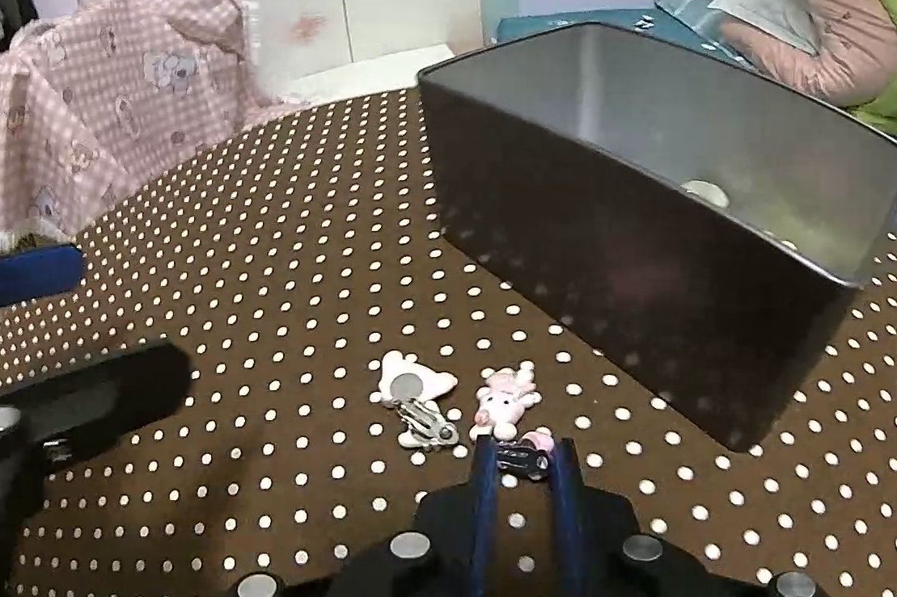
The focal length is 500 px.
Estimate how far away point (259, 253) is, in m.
0.20
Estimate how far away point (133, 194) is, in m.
0.25
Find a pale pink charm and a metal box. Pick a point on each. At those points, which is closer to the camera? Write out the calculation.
Pale pink charm: pixel (506, 394), depth: about 14.7 cm
Metal box: pixel (564, 139), depth: about 11.4 cm
Comparison: 11.4 < 14.7
Closer to the camera: metal box
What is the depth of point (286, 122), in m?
0.28
